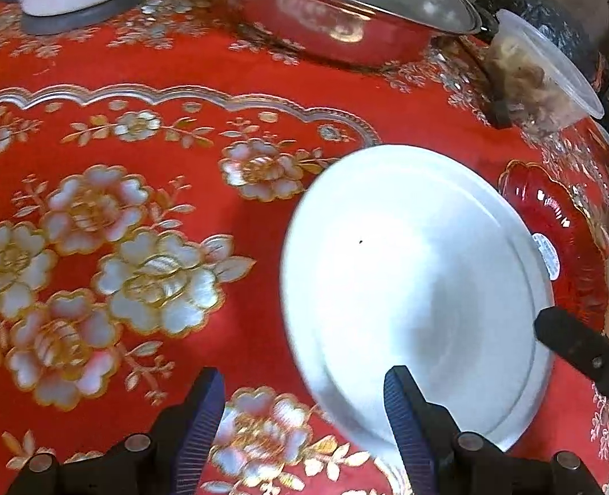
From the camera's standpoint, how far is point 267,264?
7.07 inches

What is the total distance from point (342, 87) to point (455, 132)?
0.357 ft

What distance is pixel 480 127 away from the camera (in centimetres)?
30.4

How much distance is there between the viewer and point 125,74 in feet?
0.690

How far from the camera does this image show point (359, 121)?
24.8 centimetres

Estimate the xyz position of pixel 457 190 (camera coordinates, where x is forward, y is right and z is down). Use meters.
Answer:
(0.174, 0.081, -0.032)

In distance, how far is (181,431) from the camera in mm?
77

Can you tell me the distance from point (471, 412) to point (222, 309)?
0.436 ft

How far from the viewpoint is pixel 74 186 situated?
166 mm

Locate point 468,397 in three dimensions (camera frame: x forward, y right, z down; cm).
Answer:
(15.3, 8.4, 7.4)

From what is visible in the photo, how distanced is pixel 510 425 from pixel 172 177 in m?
0.216

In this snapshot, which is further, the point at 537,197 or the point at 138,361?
the point at 537,197

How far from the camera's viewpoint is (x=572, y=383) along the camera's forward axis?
8.33 inches

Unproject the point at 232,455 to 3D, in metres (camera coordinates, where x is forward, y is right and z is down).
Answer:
(0.135, -0.033, 0.093)

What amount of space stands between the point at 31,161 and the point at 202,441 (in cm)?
19.4

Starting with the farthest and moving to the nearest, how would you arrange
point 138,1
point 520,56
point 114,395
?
point 520,56 → point 138,1 → point 114,395

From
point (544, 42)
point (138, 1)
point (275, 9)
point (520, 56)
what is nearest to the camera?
point (275, 9)

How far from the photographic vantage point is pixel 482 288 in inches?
7.00

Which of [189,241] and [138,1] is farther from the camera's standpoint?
[138,1]

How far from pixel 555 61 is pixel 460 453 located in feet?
1.432

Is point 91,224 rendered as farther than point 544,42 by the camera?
No

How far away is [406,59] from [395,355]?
0.236 m

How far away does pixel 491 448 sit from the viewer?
0.065m
